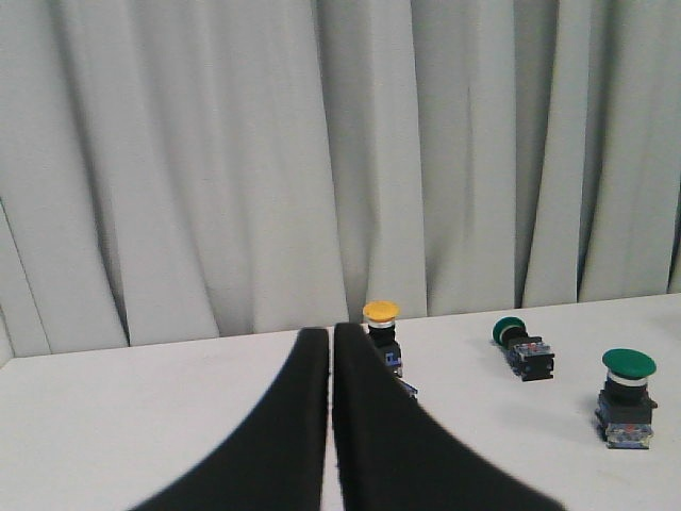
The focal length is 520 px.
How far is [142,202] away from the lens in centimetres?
60.1

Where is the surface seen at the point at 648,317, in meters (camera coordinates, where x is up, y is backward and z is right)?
(-0.105, -0.646, 0.377)

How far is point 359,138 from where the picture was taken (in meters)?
0.625

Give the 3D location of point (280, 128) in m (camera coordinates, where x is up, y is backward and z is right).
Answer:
(0.119, -0.597, -0.069)

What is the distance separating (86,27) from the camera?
1.762ft

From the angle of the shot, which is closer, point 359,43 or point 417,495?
point 417,495

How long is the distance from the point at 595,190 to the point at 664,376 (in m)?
0.244

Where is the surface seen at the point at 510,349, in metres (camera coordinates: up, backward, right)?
(-0.125, -0.557, 0.180)

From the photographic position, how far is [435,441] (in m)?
0.072

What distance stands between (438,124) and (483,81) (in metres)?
0.070

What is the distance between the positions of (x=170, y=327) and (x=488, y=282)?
0.416 metres

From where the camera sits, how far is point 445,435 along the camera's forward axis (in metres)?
0.073

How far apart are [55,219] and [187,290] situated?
0.552 ft

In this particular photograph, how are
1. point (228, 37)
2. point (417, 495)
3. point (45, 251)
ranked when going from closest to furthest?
1. point (417, 495)
2. point (228, 37)
3. point (45, 251)

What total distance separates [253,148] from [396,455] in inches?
22.09

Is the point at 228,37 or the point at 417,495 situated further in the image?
the point at 228,37

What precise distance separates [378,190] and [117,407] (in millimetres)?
369

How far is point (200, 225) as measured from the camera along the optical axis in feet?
2.112

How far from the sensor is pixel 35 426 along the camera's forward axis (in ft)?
1.726

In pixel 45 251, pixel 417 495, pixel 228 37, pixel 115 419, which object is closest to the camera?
pixel 417 495

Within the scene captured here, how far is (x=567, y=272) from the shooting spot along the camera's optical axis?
0.694 m

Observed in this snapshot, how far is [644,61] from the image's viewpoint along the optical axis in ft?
1.970

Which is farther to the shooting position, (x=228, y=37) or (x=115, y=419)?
(x=228, y=37)
